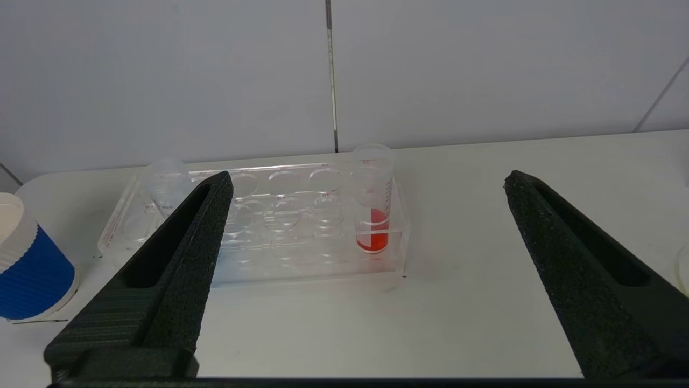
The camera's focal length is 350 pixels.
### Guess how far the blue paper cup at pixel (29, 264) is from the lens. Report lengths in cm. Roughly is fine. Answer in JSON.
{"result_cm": 28}

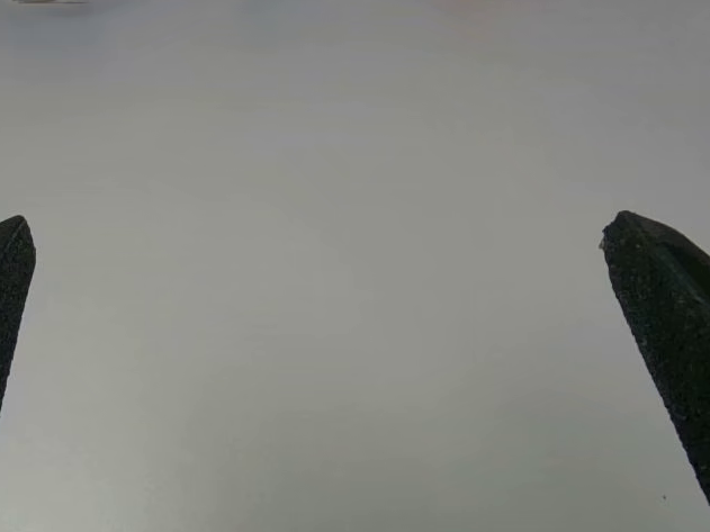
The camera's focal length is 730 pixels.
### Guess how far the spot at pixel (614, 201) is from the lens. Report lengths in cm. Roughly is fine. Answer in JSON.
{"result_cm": 35}

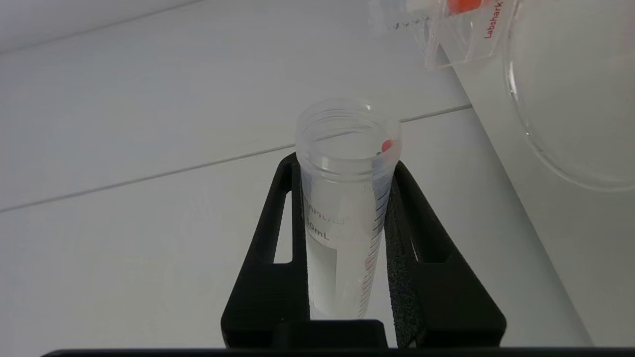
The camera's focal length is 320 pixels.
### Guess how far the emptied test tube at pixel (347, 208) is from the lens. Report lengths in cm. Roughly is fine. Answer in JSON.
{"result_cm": 11}

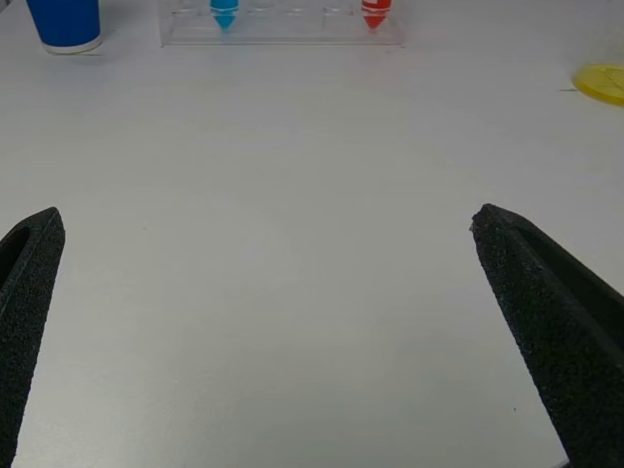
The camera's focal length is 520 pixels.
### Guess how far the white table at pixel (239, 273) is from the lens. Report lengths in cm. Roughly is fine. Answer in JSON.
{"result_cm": 29}

